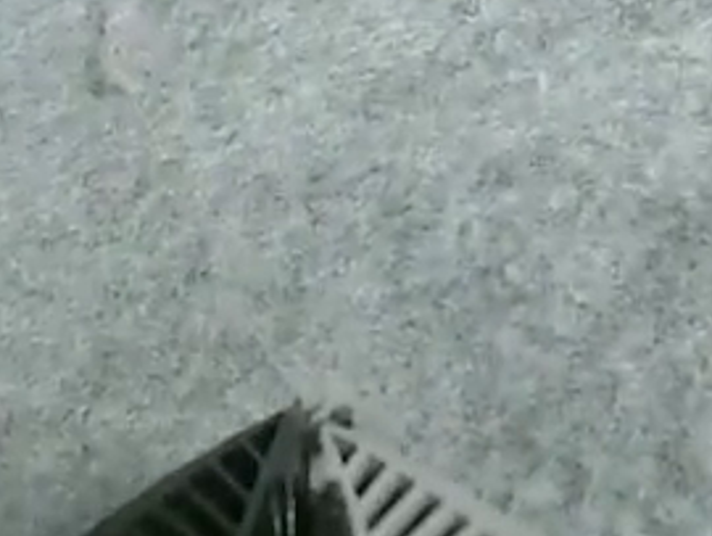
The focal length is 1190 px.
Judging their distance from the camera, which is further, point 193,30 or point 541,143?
point 193,30

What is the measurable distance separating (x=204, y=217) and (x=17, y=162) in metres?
0.05

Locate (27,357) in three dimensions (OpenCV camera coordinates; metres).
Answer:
(-0.064, 0.017, 0.234)

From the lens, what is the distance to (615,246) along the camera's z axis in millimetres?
215

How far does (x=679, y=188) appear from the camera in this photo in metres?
0.22

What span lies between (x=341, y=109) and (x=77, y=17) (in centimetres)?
8.0

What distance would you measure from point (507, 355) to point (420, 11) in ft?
0.30

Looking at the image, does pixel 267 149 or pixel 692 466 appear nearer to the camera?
pixel 692 466

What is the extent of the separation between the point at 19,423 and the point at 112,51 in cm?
9.6

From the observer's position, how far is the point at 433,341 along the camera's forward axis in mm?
213

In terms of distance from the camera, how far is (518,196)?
226 mm

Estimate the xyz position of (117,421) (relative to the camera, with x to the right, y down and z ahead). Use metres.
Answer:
(-0.044, 0.028, 0.220)

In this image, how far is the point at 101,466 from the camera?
21.6 cm

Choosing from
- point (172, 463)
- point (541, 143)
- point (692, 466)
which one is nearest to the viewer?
point (692, 466)

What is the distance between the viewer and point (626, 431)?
0.19 m

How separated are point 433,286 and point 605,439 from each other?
0.04m

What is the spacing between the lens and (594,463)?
192 millimetres

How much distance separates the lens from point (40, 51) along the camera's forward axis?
286 mm

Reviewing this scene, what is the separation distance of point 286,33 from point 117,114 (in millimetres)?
42

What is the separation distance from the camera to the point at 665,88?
0.23 m

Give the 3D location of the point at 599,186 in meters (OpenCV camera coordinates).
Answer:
(0.046, -0.015, 0.223)

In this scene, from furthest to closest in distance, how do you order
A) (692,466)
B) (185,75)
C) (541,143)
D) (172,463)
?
(185,75), (541,143), (172,463), (692,466)
